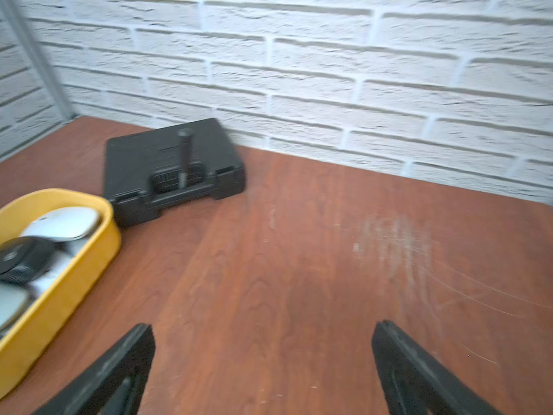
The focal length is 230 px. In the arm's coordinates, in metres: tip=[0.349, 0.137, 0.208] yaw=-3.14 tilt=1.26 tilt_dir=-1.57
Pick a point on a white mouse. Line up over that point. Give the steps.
White mouse: pixel (65, 223)
Spot straight below the gripper: (262, 410)
Offset right in the image ≈ -0.287 m
Offset up in the image ≈ 0.184 m
Image right, in the arm's axes = (cos(yaw), sin(yaw)) = (cos(-3.14), sin(-3.14)) = (-1.000, -0.002)
Image up, in the arm's axes = (-sin(yaw), cos(yaw)) = (0.002, -1.000)
Move = offset right × image right + offset up × image up = -0.287 × (-1.000, -0.002) + 0.184 × (0.002, -1.000) = (0.287, -0.183) m
New position = tip + move = (0.349, 0.137) + (0.287, -0.183) = (0.636, -0.046) m
Length of the move = √(0.287² + (-0.183)²) = 0.340 m
Already lined up (within 0.02 m)? 0.340 ≥ 0.02, so no
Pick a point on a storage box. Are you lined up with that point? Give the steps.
Storage box: pixel (0, 370)
Spot straight below the gripper: (262, 410)
Offset right in the image ≈ -0.257 m
Offset up in the image ≈ 0.020 m
Image right, in the arm's axes = (cos(yaw), sin(yaw)) = (cos(-3.14), sin(-3.14)) = (-1.000, -0.002)
Image up, in the arm's axes = (-sin(yaw), cos(yaw)) = (0.002, -1.000)
Move = offset right × image right + offset up × image up = -0.257 × (-1.000, -0.002) + 0.020 × (0.002, -1.000) = (0.257, -0.019) m
New position = tip + move = (0.349, 0.137) + (0.257, -0.019) = (0.606, 0.118) m
Length of the move = √(0.257² + (-0.019)²) = 0.258 m
Lined up (within 0.02 m)? 0.258 ≥ 0.02, so no
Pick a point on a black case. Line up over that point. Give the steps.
Black case: pixel (143, 166)
Spot straight below the gripper: (262, 410)
Offset right in the image ≈ -0.213 m
Offset up in the image ≈ 0.297 m
Image right, in the arm's axes = (cos(yaw), sin(yaw)) = (cos(-3.14), sin(-3.14)) = (-1.000, -0.002)
Image up, in the arm's axes = (-sin(yaw), cos(yaw)) = (0.002, -1.000)
Move = offset right × image right + offset up × image up = -0.213 × (-1.000, -0.002) + 0.297 × (0.002, -1.000) = (0.214, -0.297) m
New position = tip + move = (0.349, 0.137) + (0.214, -0.297) = (0.563, -0.160) m
Length of the move = √(0.214² + (-0.297)²) = 0.366 m
Already lined up (within 0.02 m)? 0.366 ≥ 0.02, so no
